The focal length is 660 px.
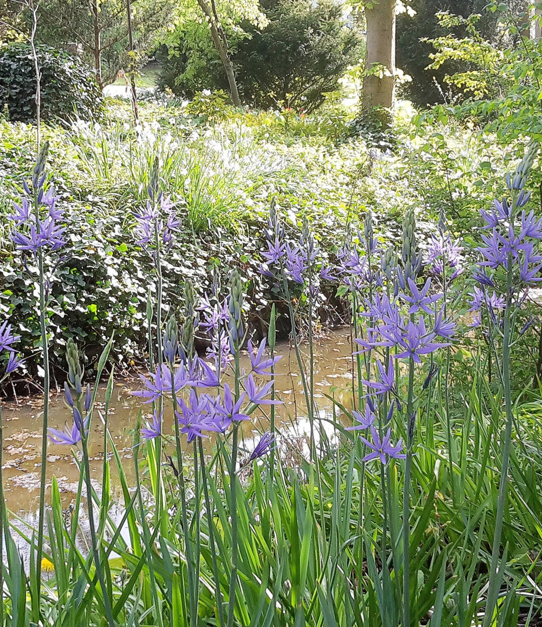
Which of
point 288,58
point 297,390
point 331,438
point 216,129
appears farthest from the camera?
point 288,58

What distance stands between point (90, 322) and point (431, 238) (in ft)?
10.1

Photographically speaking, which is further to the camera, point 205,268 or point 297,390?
point 205,268

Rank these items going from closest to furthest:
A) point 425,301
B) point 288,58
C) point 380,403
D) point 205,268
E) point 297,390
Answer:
point 425,301 → point 380,403 → point 297,390 → point 205,268 → point 288,58

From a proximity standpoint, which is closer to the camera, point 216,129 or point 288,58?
point 216,129

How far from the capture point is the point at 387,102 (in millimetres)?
13070

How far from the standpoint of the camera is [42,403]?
4.88 meters

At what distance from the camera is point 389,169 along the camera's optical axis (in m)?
9.99

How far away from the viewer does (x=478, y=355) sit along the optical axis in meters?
2.82

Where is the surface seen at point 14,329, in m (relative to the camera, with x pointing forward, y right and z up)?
(4.79, -1.88, -0.12)

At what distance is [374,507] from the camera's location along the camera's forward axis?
7.21ft

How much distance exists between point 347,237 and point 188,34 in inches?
835

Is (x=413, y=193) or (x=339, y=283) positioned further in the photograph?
(x=413, y=193)

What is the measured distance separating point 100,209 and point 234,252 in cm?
130

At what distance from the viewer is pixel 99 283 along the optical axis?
5301 millimetres

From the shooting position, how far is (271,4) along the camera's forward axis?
21.6 meters

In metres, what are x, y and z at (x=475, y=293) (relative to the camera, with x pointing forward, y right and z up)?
(2.43, 0.76, 0.08)

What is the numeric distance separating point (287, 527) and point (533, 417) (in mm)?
1640

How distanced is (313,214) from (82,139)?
2.88 meters

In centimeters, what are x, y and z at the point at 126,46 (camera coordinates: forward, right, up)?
(2104, -464, 861)

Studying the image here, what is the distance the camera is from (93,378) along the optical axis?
5395mm

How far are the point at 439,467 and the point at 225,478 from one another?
82cm

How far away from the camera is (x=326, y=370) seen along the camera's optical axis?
5880 millimetres
